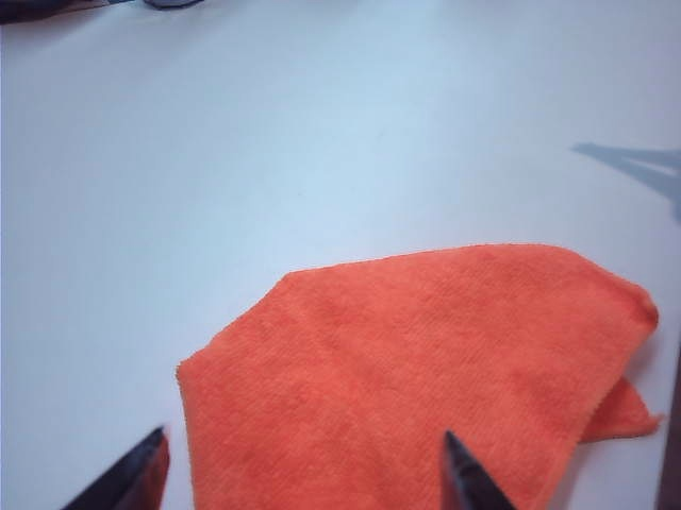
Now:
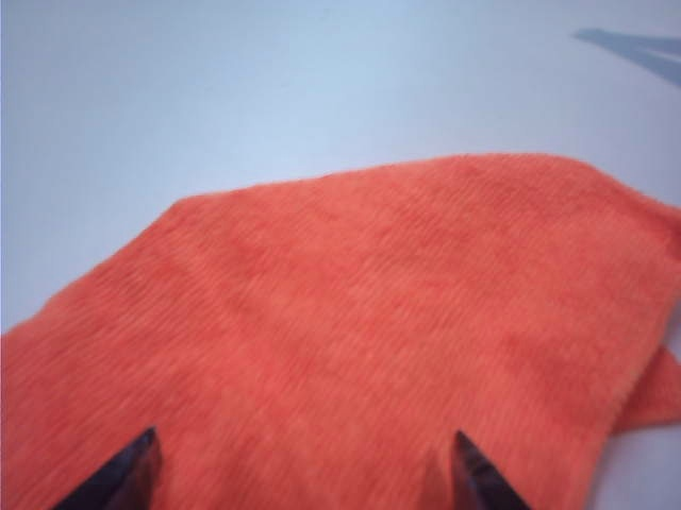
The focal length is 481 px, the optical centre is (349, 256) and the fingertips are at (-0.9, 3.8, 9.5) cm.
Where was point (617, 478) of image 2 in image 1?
[591, 471]
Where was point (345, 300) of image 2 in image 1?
[402, 342]
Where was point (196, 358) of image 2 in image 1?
[306, 376]
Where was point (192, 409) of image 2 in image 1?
[305, 407]
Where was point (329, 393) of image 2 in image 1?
[393, 400]
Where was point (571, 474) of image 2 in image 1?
[554, 459]
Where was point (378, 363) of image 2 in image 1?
[425, 383]
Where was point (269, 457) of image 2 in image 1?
[357, 436]
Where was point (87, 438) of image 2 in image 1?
[246, 420]
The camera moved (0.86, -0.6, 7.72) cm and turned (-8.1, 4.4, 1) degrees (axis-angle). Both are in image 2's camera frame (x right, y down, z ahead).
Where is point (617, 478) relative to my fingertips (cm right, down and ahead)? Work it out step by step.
Same point in image 1: (591, 471)
Lens distortion: small
Corrected for the turn = (591, 471) rotated by (8.1, -4.4, -1) degrees = (539, 385)
Shift in y = 385 − 478 = -93 px
Pixels from centre = 385 − 256 = 129 px
Depth = (focal length × move down − pixels from centre × move ahead) / shift = (481 × (-0.6) − 129 × 7.72) / (-93) = (-288.6 − 995.88) / (-93) = -1284.48 / (-93) = 13.8 cm
Right of the camera = (x − centre x) × depth / focal length = (617 − 349) × 13.8 / 481 = 7.7 cm
Down from the camera = (y − centre y) × depth / focal length = (478 − 256) × 13.8 / 481 = 6.4 cm
Offset = (right, down, depth) − fingertips = (7.7, 6.4, 13.8) − (-0.9, 3.8, 9.5) = (8.6, 2.6, 4.3) cm
Would closing now pinch that exact spot? no
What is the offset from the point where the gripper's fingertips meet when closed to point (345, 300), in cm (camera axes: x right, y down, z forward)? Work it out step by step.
Same point in image 1: (402, 342)
Lens distortion: small
Corrected for the turn = (402, 342) rotated by (8.1, -4.4, -1) degrees = (365, 272)
Shift in y = 272 − 300 = -28 px
Pixels from centre = 272 − 256 = 16 px
Depth = (focal length × move down − pixels from centre × move ahead) / shift = (481 × (-0.6) − 16 × 7.72) / (-28) = (-288.6 − 123.52) / (-28) = -412.12 / (-28) = 14.7 cm
Right of the camera = (x − centre x) × depth / focal length = (345 − 349) × 14.7 / 481 = -0.1 cm
Down from the camera = (y − centre y) × depth / focal length = (300 − 256) × 14.7 / 481 = 1.3 cm
Offset = (right, down, depth) − fingertips = (-0.1, 1.3, 14.7) − (-0.9, 3.8, 9.5) = (0.8, -2.5, 5.2) cm
Would closing now pinch that exact spot? no
